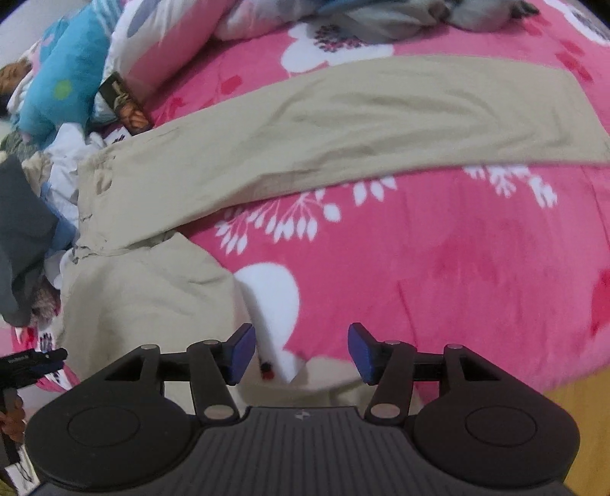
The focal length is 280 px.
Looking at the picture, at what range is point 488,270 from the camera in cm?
18.1

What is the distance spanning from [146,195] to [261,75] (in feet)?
0.86

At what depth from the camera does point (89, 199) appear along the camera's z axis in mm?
457

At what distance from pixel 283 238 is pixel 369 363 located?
18.9 centimetres

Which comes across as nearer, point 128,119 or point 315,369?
point 315,369

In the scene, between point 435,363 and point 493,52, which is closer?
point 435,363

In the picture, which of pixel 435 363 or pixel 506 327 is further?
pixel 506 327

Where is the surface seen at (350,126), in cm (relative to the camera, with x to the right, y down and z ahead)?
(4.8, -13.7, 27.5)

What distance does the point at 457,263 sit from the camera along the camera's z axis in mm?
193

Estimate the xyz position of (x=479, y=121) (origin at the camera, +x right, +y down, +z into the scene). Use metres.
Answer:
(0.174, -0.134, 0.218)

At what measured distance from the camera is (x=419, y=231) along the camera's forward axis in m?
0.21

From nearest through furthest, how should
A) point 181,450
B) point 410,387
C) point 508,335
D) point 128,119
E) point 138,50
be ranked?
point 181,450 → point 410,387 → point 508,335 → point 138,50 → point 128,119

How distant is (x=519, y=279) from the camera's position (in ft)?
0.55

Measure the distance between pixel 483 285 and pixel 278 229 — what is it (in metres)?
0.19

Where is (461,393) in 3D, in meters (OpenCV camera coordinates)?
(0.039, 0.034, 0.057)

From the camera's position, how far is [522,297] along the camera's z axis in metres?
0.16

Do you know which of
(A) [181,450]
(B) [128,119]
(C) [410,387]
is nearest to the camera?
(A) [181,450]

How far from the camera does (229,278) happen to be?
10.55 inches

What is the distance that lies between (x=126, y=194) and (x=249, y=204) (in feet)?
0.89

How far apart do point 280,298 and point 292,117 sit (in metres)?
0.22

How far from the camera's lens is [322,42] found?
1.175 feet

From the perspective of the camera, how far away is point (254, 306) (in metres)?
0.25

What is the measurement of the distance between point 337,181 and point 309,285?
0.332ft
